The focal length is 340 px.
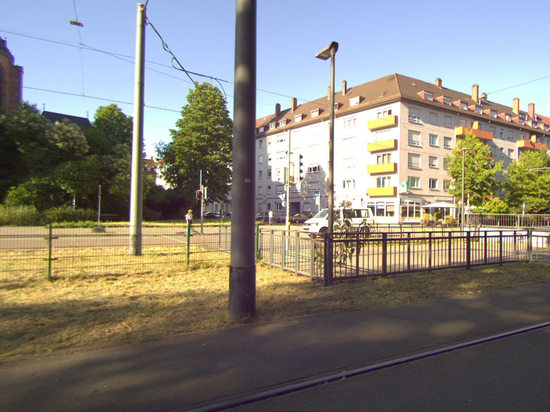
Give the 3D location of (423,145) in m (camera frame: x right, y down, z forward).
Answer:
(19.78, -7.75, 44.05)

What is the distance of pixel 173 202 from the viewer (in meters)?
42.3

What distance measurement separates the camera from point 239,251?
28.2 feet

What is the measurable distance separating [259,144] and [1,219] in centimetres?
4687

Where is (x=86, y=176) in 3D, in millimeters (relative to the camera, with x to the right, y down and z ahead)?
(-15415, -2344, 28625)

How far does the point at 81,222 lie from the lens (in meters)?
22.5

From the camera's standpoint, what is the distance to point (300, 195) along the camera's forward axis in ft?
182

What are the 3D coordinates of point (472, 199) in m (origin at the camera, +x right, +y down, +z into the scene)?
(20.78, -0.68, 34.51)

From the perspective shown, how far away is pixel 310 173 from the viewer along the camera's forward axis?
5401 cm

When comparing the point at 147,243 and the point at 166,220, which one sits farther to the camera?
the point at 166,220

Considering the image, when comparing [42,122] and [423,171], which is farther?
[423,171]

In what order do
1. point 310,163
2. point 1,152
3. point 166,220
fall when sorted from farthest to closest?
point 310,163, point 1,152, point 166,220

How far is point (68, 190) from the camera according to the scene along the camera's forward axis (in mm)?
29909

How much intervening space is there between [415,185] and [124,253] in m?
41.6

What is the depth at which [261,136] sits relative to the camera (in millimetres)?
64939

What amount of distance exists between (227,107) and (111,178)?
93.4ft

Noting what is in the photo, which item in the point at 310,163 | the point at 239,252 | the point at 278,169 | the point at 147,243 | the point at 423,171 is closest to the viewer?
the point at 239,252

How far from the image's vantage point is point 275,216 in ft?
26.1

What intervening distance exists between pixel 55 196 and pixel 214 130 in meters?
17.8

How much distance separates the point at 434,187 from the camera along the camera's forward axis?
4497cm

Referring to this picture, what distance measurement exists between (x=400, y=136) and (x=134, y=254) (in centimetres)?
4026

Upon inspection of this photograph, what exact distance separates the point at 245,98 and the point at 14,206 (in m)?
28.7

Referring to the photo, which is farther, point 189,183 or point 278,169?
point 189,183
